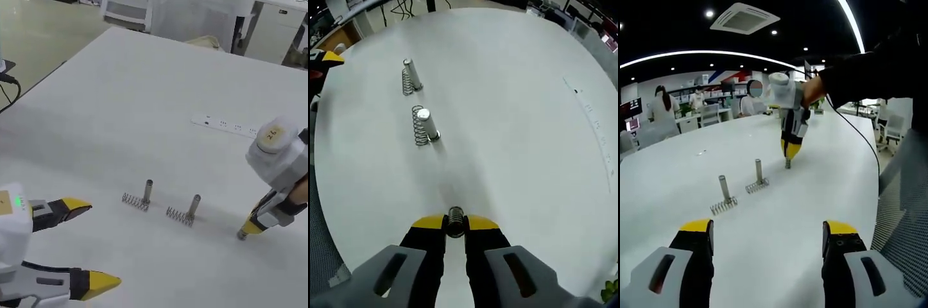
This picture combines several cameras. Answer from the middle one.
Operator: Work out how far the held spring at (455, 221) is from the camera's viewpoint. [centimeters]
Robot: 11.2cm
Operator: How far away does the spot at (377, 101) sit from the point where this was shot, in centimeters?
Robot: 17.7cm
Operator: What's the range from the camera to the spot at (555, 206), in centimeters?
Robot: 15.6cm
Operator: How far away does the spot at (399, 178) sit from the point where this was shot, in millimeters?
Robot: 154mm
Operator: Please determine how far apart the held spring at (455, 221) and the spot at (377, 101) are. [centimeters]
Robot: 21.0cm
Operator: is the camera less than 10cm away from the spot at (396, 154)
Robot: no
